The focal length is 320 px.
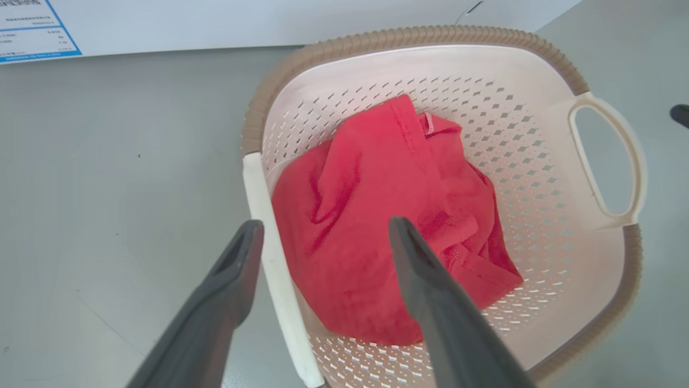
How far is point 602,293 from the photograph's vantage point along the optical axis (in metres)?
0.226

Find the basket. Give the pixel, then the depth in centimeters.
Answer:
[500,120], 26.8 centimeters

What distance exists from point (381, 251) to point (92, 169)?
238mm

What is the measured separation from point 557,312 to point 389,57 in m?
0.219

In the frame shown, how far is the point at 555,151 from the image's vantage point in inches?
9.90

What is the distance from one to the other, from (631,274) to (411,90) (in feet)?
0.655

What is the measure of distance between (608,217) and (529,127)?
0.287 ft

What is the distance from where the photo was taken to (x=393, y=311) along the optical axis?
0.237m

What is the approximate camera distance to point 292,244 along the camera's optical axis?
0.232 m

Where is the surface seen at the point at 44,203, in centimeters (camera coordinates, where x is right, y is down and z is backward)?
(-23.4, 0.8, -22.9)

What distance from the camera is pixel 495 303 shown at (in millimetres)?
275

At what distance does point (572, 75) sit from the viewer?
0.725 ft

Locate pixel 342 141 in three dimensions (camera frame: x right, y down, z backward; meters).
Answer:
(-0.002, -0.039, -0.234)

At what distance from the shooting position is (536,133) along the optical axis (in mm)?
257

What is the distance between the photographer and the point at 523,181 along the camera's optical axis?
28.0 cm
